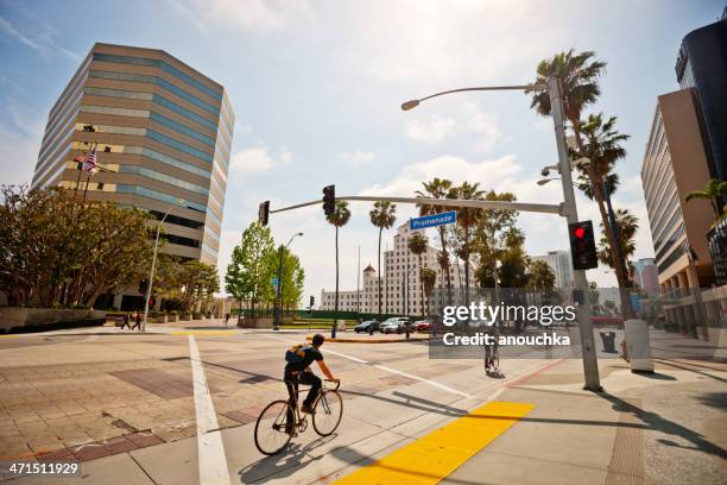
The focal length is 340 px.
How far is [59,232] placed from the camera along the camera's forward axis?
2403cm

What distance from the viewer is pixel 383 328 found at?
121 ft

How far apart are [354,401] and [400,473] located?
153 inches

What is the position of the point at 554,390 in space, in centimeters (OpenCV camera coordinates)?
(563, 437, 991)

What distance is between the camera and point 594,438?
19.1 feet

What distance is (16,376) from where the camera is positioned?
27.6 feet

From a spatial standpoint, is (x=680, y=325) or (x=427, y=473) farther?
(x=680, y=325)

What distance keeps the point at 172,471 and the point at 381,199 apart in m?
9.30

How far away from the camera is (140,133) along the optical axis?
5691 cm

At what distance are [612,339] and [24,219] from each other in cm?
4038

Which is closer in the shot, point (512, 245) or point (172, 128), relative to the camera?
point (512, 245)

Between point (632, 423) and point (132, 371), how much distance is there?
40.9 feet

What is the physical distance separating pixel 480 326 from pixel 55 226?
35414 millimetres

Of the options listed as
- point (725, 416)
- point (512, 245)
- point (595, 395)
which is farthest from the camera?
point (512, 245)

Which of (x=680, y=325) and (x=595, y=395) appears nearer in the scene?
(x=595, y=395)

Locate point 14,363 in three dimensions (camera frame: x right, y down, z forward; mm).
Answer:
(-10349, 3579, 9969)

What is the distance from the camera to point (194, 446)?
5.04 metres

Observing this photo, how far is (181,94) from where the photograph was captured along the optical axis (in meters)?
63.5

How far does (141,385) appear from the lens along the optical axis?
27.1ft

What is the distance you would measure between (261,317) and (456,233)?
86.2 feet

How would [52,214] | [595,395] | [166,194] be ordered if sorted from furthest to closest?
[166,194], [52,214], [595,395]

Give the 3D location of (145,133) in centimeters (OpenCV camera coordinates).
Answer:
(-3704, -1847, 5706)

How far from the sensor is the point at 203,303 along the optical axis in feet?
228
